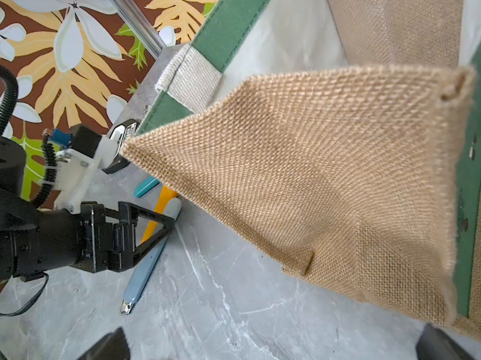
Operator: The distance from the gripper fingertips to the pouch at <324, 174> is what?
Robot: 11.5 centimeters
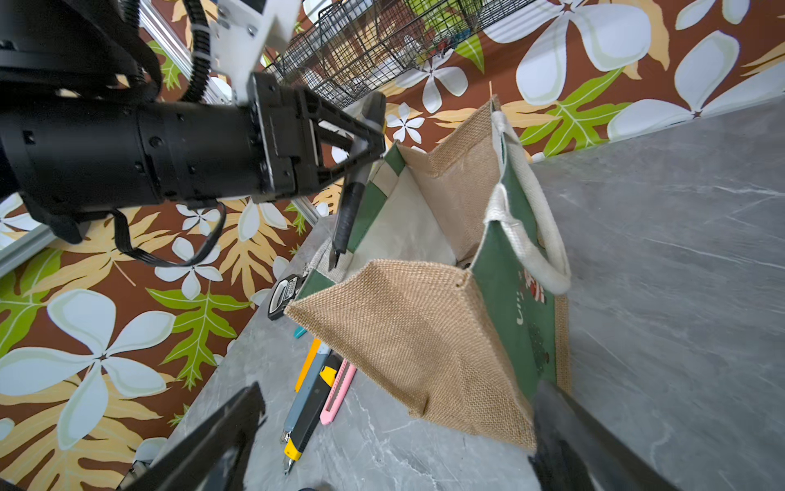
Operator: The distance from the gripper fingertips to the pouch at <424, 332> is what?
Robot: 14.4 centimeters
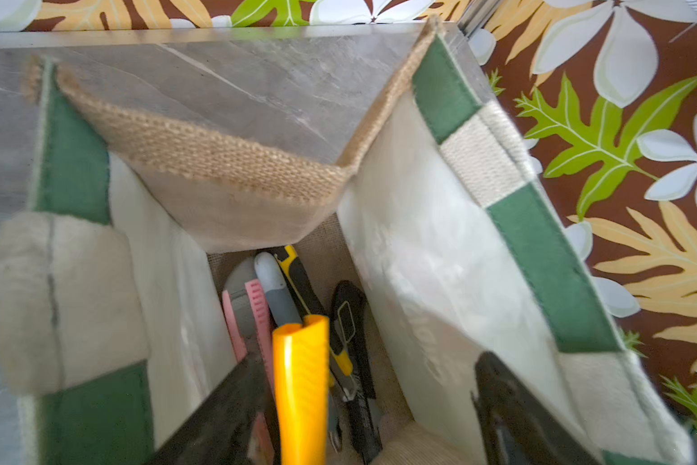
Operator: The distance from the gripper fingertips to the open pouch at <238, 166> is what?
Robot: 7.6 centimeters
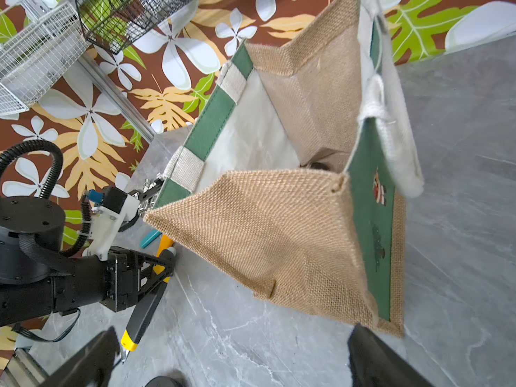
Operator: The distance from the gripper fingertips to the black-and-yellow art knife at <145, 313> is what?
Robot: 31.7 centimeters
